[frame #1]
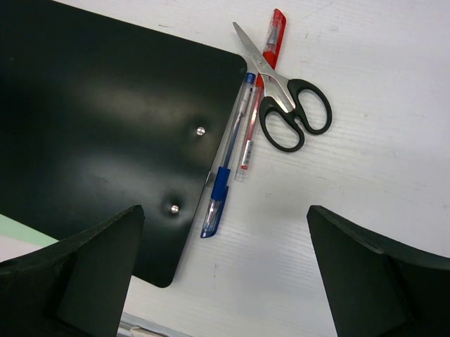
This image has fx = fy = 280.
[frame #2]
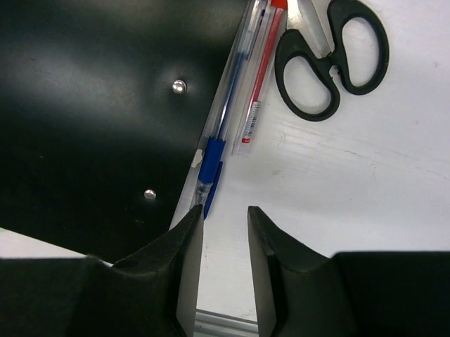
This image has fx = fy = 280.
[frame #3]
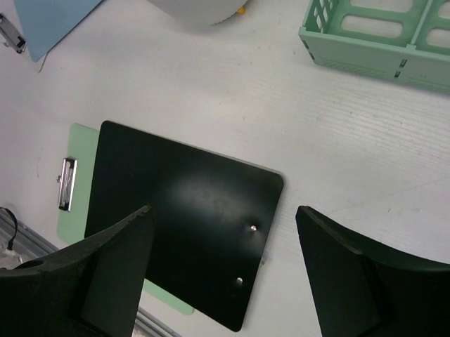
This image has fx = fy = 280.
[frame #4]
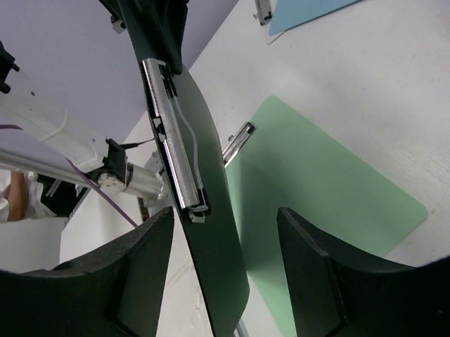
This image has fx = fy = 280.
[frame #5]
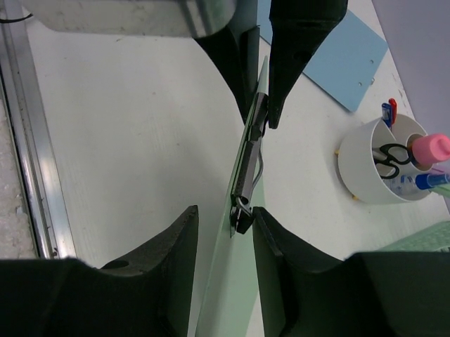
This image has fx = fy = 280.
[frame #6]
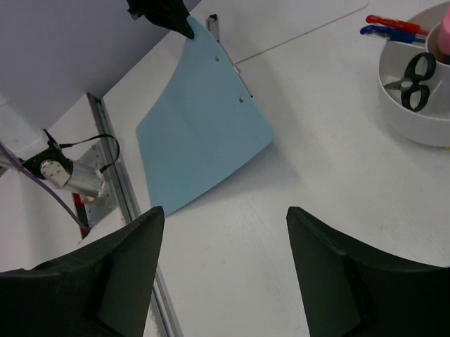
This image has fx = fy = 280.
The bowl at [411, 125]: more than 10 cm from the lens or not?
yes
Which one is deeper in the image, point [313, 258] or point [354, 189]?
point [354, 189]
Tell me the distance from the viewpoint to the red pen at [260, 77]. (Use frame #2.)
15.0 cm
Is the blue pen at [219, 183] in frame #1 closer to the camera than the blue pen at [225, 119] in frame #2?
no
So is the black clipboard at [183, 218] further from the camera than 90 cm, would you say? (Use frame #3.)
no
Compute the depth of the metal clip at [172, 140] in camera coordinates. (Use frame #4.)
14.0 cm
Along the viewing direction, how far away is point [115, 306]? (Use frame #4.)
7.3 cm
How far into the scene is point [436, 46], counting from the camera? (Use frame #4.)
31.4 cm
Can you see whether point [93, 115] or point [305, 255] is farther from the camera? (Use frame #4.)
point [93, 115]
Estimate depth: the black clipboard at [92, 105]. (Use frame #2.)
15.9 cm
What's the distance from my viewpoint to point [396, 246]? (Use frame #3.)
28.1 cm
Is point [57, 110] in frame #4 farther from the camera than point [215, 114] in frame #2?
yes
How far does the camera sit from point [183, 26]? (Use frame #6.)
39.5 cm
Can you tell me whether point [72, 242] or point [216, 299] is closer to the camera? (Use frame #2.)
point [72, 242]
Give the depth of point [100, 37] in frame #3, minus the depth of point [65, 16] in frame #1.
16.9 cm
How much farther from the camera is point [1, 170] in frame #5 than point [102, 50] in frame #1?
7.3 cm
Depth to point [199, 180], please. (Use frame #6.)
47.8 cm
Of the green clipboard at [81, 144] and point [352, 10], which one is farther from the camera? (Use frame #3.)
the green clipboard at [81, 144]
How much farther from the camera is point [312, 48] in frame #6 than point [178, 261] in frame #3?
8.1 cm
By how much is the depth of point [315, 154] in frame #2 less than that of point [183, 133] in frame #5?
24.7 cm
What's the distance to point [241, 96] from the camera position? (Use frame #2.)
15.5 cm
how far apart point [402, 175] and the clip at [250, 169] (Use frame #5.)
36.7 cm
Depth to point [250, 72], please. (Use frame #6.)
52.5 cm
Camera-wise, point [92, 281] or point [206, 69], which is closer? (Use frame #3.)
point [92, 281]
